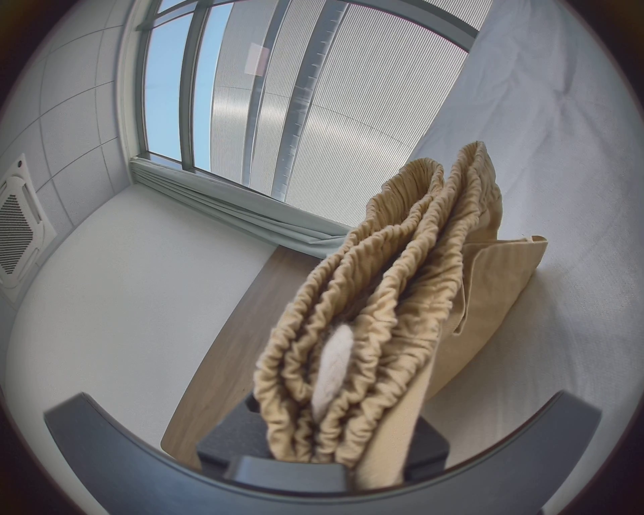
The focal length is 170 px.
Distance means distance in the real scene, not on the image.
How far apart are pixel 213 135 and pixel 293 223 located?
3.171 feet

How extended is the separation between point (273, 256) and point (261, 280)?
0.21 metres

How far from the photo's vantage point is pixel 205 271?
41.14 inches

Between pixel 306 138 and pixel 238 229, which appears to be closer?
pixel 306 138

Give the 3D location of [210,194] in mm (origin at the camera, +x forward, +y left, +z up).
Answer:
(1138, 837, 483)

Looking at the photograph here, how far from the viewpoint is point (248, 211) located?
3.804ft

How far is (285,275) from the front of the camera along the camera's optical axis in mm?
1163

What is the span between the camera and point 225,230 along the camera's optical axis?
1.32m

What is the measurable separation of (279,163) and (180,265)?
969mm

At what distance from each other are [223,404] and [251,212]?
45.59 inches

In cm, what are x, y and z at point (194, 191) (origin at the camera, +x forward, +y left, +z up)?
(115.7, 101.5, 53.7)

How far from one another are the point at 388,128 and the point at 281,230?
89.0 centimetres

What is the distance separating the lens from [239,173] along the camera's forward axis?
1171 mm

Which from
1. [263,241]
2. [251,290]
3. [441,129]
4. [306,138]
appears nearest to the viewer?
[441,129]

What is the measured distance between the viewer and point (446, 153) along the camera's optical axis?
0.36 metres

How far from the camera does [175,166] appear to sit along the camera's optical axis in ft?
4.00

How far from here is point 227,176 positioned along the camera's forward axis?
1228 mm

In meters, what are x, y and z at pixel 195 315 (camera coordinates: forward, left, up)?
(0.847, 0.726, -0.333)

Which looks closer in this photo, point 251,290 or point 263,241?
point 251,290

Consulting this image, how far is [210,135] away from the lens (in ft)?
3.44

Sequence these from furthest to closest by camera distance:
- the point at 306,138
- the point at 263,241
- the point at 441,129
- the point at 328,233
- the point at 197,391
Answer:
1. the point at 263,241
2. the point at 328,233
3. the point at 306,138
4. the point at 197,391
5. the point at 441,129

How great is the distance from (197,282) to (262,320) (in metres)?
0.51

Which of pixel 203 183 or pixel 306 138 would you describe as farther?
pixel 203 183
